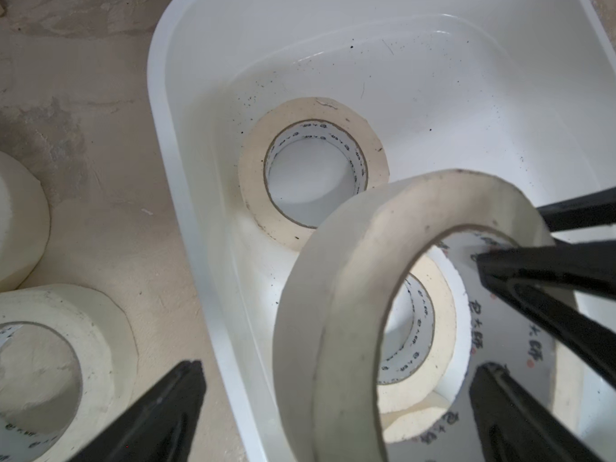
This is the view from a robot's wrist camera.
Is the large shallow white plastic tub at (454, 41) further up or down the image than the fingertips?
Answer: Up.
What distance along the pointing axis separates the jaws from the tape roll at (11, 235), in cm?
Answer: 10.3 centimetres.
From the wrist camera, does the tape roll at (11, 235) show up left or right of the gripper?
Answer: Left.
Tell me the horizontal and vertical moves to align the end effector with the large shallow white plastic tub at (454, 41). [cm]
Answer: 11.2 centimetres right / 9.0 centimetres up.
